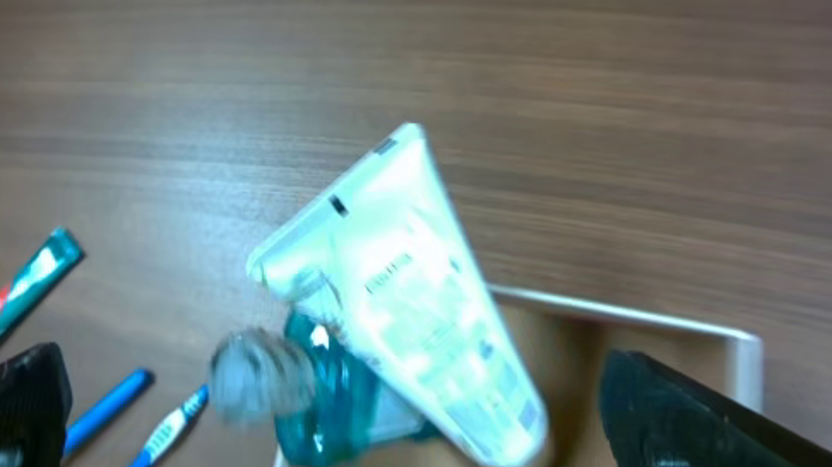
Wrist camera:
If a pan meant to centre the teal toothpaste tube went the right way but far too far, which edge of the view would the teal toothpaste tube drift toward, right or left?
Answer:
Right.
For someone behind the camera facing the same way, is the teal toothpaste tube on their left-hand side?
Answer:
Yes.
